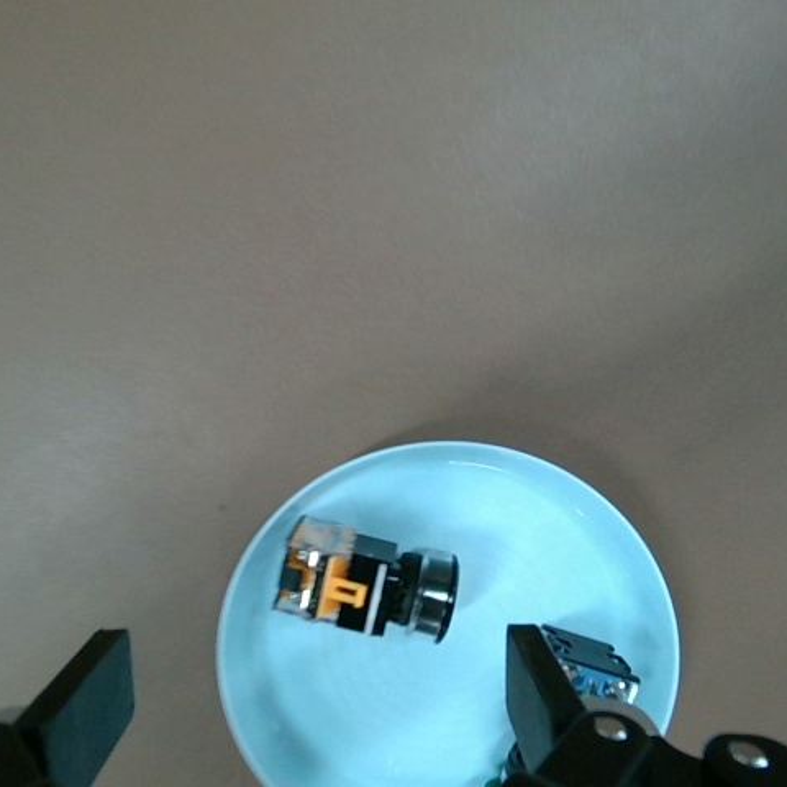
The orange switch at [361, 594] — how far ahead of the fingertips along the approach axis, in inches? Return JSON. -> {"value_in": 2.7}
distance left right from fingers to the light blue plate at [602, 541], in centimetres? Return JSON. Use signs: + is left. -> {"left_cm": -10.8}
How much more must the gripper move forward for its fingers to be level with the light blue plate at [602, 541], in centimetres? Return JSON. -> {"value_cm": 9.4}
